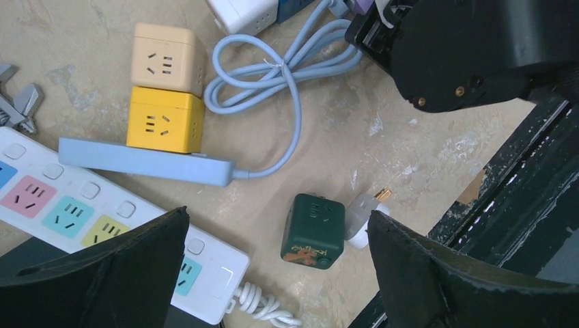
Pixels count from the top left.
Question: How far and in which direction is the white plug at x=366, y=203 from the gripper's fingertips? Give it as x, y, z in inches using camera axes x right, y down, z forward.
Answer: (3.5, 0.6, 7.0)

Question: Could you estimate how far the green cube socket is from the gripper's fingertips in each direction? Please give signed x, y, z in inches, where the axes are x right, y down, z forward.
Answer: (1.0, 2.0, 5.3)

